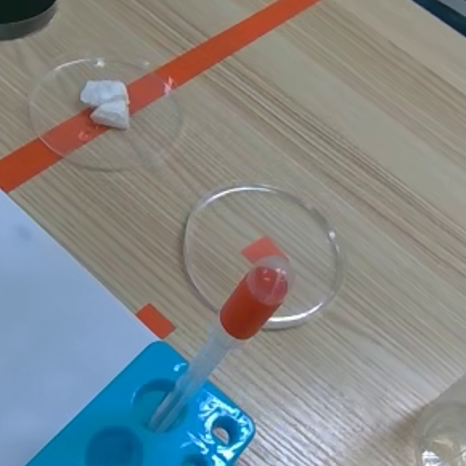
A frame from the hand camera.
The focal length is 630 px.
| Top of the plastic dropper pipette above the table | 15.6 cm |
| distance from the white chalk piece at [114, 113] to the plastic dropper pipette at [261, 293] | 24.0 cm |
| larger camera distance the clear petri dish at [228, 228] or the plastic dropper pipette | the clear petri dish |
